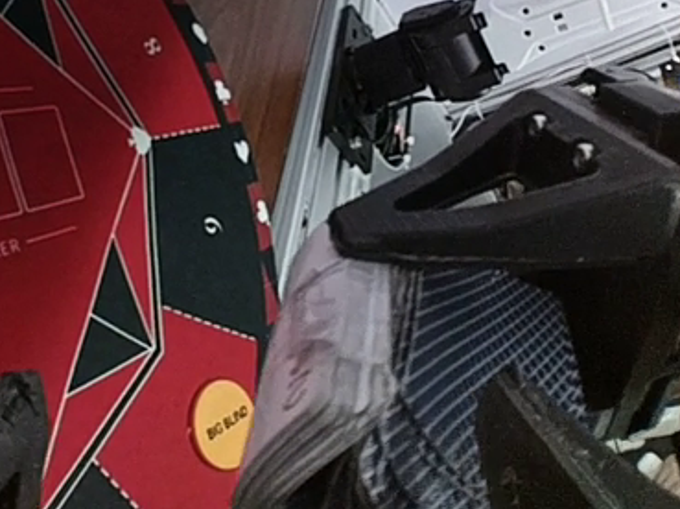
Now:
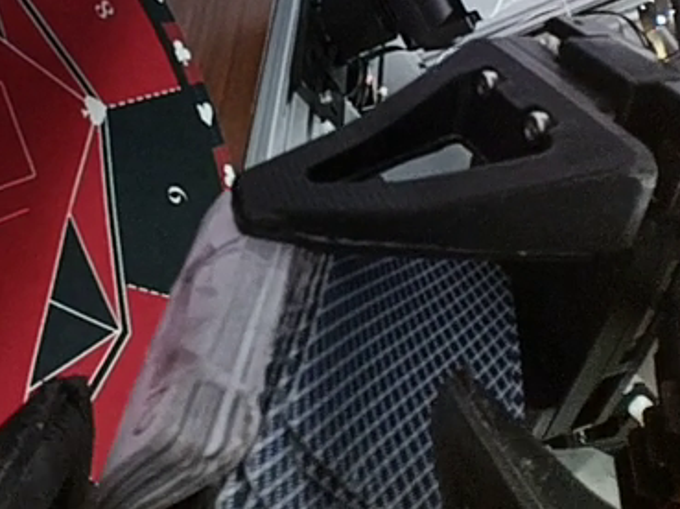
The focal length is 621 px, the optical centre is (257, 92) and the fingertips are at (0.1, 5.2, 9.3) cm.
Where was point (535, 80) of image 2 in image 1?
[578, 119]
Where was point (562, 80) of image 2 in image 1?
[601, 117]
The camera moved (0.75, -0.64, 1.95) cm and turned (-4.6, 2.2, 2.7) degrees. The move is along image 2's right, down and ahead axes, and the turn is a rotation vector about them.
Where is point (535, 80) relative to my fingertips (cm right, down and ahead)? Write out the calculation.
Match in image 1: (578, 119)
Lens distortion: too large to triangulate
Estimated depth ≈ 12.6 cm
Right of the camera ≈ 6.0 cm
Down from the camera ≈ -0.3 cm
From the fingertips = (right, down, depth) − fingertips = (6.0, -0.3, 12.6) − (0.1, 5.2, 9.3) = (5.9, -5.5, 3.3) cm
Between the fingers? no
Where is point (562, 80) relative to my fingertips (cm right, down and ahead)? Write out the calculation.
Match in image 1: (601, 117)
Lens distortion: too large to triangulate
Estimated depth ≈ 12.7 cm
Right of the camera ≈ 6.8 cm
Down from the camera ≈ -0.3 cm
From the fingertips = (right, down, depth) − fingertips = (6.8, -0.3, 12.7) − (0.1, 5.2, 9.3) = (6.7, -5.5, 3.4) cm
Between the fingers? no
